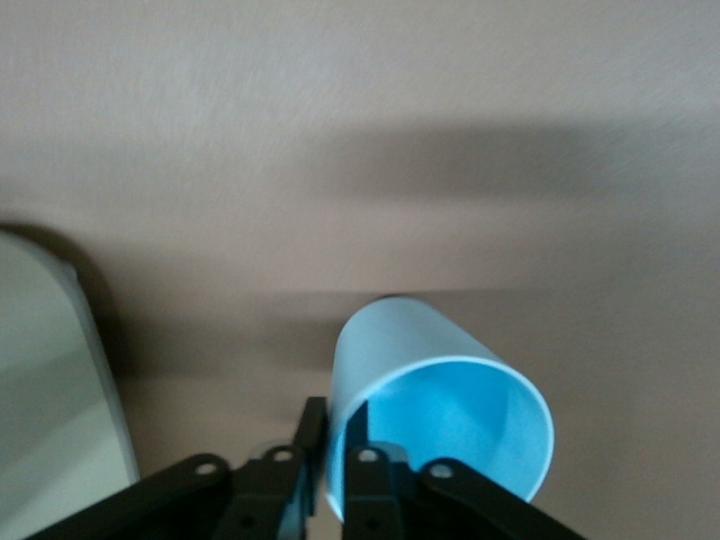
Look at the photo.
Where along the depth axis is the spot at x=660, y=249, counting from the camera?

20.0 cm

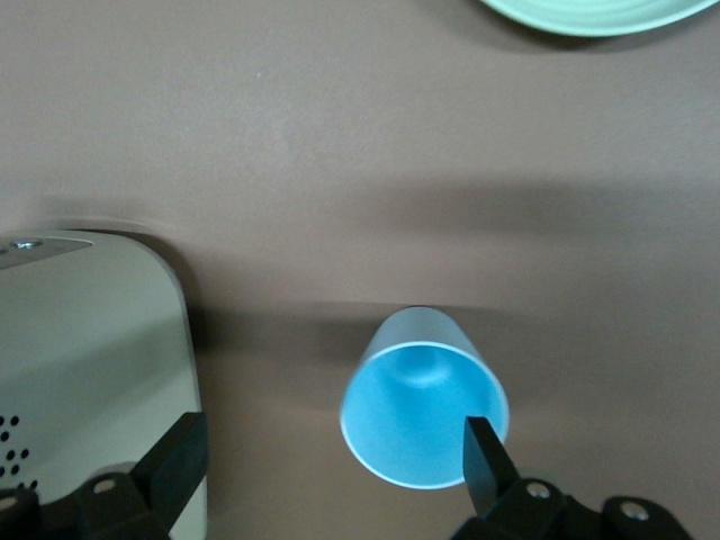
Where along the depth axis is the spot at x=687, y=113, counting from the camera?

23.2 cm

